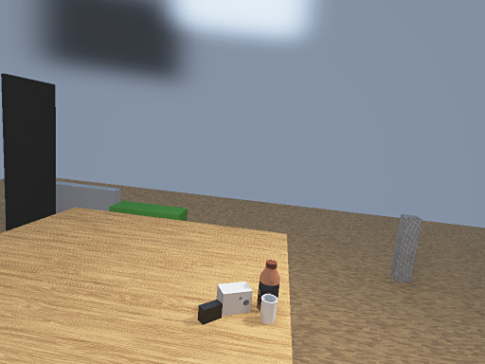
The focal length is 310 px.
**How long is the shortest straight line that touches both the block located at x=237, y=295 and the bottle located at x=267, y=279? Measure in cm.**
2.5

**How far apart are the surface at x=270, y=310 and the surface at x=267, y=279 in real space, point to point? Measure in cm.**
7.8

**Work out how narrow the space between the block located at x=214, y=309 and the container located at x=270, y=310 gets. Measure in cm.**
9.7

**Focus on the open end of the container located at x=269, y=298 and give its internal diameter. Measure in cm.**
3.7

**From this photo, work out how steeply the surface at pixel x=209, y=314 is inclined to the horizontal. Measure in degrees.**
89

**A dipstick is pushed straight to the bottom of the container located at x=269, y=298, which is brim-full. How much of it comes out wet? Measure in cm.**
5.6

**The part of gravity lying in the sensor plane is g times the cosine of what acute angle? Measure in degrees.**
9

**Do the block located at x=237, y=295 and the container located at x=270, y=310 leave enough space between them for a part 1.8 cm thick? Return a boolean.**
true

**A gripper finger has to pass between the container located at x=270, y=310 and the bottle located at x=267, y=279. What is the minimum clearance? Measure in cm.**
1.1

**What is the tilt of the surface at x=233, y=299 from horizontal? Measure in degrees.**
90

